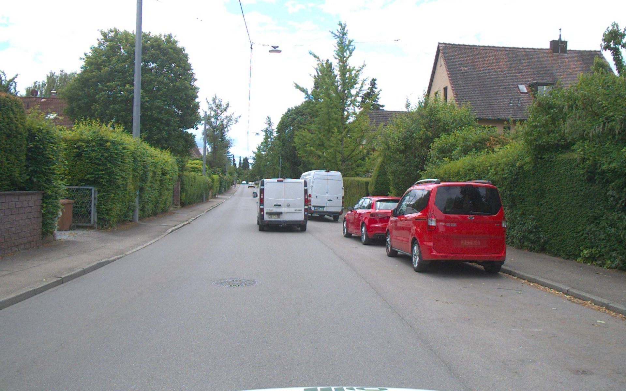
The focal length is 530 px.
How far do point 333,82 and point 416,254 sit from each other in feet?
126

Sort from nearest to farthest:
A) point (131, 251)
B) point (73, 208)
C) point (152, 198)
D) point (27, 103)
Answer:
point (27, 103), point (131, 251), point (73, 208), point (152, 198)

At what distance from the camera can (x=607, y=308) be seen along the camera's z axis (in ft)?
23.4

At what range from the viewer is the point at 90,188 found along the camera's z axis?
16899mm

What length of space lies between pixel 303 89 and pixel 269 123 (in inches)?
1217

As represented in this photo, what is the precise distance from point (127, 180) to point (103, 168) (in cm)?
185

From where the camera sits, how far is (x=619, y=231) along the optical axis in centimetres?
965

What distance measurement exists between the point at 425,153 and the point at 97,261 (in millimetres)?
17429

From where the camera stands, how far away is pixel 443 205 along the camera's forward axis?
32.2 ft

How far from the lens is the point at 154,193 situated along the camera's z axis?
24.6 m

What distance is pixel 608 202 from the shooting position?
9991mm

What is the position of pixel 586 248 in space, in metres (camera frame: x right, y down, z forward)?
(5.51, 1.10, 10.83)

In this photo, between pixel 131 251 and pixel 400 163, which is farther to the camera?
pixel 400 163

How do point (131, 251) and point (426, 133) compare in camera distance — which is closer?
point (131, 251)

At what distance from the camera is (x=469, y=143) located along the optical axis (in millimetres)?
18668

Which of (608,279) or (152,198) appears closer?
(608,279)

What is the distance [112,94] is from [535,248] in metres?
29.0

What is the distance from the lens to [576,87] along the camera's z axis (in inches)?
469

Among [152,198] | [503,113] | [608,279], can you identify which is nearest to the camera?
[608,279]

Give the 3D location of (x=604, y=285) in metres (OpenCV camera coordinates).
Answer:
(4.50, 1.40, 8.28)

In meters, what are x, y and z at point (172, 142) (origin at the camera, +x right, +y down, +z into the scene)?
(-9.70, -3.17, 35.11)

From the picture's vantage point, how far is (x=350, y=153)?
47.0 m

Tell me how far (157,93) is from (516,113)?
25673 millimetres
